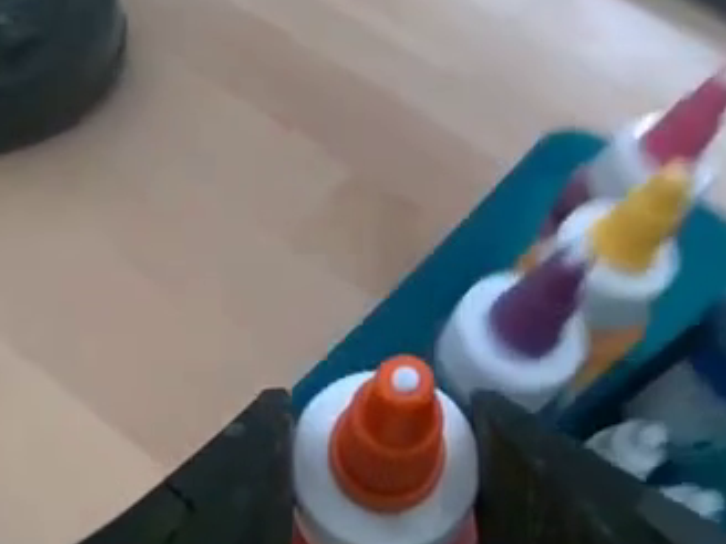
> Which is nearer the left edge of the frame, the orange-red cap located at (388, 441) or the small bottle located at (512, 346)?
a: the small bottle
b: the orange-red cap
b: the orange-red cap
> A pointer held at the orange-red cap located at (388, 441) should indicate the small bottle located at (512, 346). Which way in the image does it aim horizontally, left or right?
a: left
b: right
b: right
> Does the orange-red cap located at (388, 441) fail to be nearer the camera than the small bottle located at (512, 346)?
a: yes
b: no
b: no
